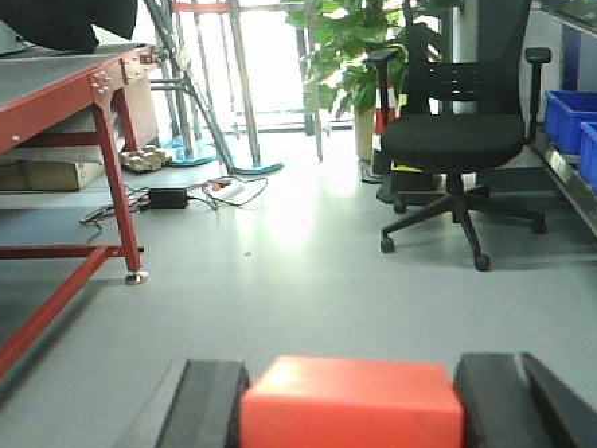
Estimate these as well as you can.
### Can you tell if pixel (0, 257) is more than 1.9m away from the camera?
Yes.

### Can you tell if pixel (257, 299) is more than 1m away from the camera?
Yes.

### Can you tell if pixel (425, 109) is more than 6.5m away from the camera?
No.

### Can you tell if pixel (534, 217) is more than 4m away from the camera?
No.

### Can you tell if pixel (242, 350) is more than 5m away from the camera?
No.

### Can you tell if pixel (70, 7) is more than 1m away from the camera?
Yes.

